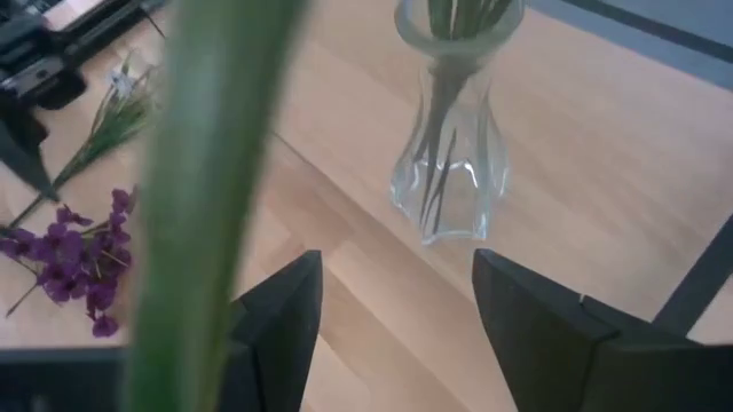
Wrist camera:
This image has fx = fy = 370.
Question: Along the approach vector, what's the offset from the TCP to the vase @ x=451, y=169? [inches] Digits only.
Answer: 4.9

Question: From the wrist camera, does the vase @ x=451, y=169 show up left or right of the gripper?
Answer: right

